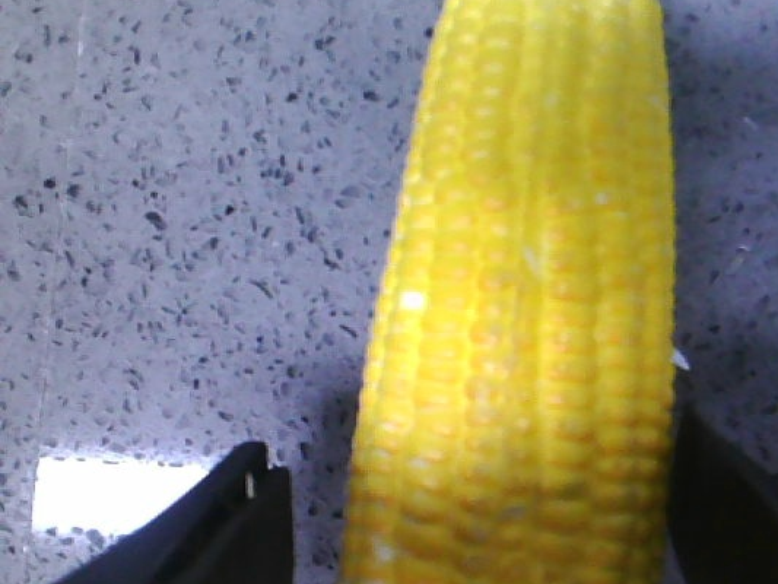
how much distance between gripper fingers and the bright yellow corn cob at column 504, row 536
18 mm
